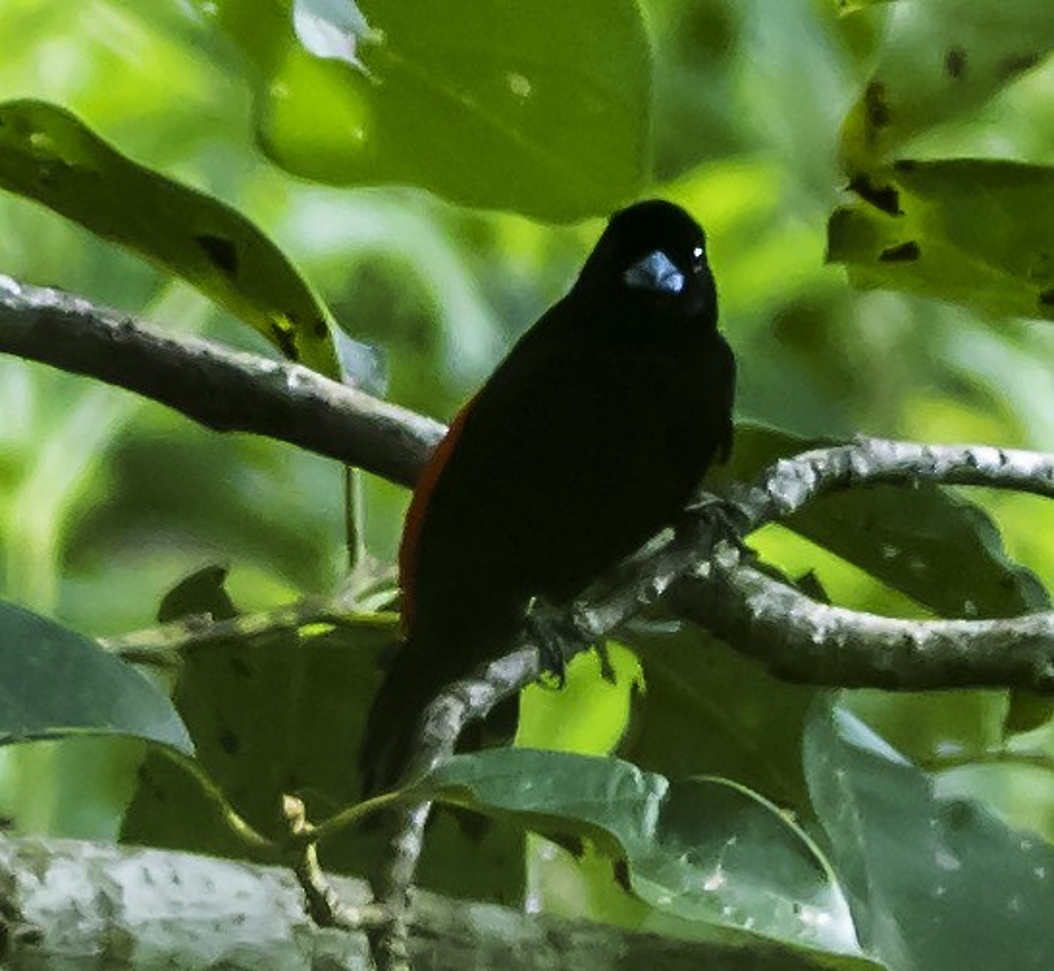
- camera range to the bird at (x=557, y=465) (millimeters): 564
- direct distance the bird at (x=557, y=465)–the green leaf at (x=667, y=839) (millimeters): 131
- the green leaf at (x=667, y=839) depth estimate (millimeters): 460
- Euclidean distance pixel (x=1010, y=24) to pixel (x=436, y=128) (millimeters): 146
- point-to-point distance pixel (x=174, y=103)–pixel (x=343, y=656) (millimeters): 209
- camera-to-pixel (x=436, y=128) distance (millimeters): 543
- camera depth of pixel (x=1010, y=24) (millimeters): 564
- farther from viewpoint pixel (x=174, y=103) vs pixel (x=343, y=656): pixel (x=174, y=103)
